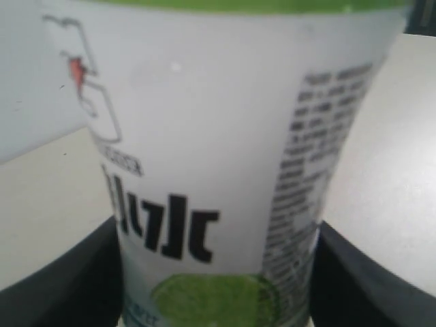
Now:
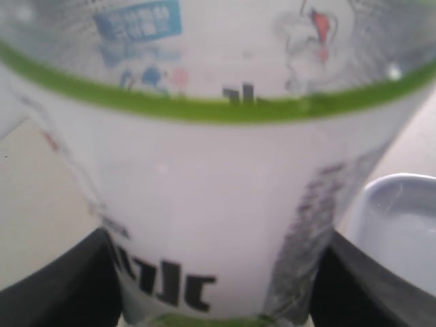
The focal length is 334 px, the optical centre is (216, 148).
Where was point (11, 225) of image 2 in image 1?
[54, 229]
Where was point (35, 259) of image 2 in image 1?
hidden
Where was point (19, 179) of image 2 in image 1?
[75, 181]
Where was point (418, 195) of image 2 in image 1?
out of view
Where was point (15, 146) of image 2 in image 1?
[80, 147]
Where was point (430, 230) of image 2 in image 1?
out of view
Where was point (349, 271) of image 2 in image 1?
on the gripper
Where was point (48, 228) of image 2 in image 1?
hidden
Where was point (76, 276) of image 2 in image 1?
on the gripper
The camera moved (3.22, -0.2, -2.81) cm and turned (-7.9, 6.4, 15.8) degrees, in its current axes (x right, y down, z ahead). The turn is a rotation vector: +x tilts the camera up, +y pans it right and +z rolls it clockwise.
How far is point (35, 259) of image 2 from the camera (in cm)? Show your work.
Match in image 1: hidden, so can't triangulate
Depth: about 22.1 cm
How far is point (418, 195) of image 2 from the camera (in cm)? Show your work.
Match in image 1: out of view, so can't triangulate
Depth: about 18.3 cm
